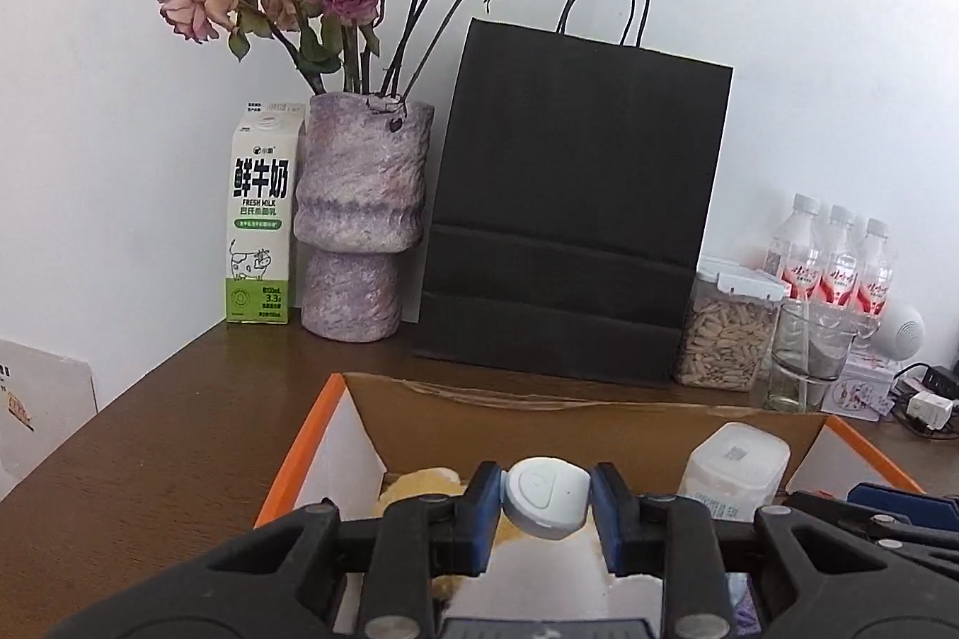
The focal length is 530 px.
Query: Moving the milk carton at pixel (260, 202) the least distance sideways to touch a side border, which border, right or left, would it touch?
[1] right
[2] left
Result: 2
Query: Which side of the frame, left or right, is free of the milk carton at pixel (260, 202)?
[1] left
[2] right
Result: 2
